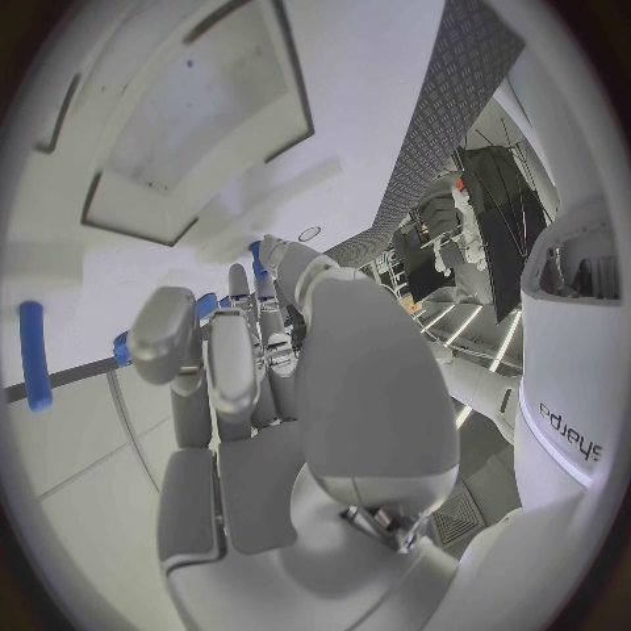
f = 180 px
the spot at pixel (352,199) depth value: 5 inches
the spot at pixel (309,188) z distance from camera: 4 inches
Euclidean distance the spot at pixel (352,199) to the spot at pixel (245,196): 4 inches
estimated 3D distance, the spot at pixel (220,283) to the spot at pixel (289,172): 5 inches
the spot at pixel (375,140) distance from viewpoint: 3 inches
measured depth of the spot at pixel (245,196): 3 inches
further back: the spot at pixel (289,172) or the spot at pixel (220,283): the spot at pixel (220,283)
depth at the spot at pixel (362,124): 3 inches
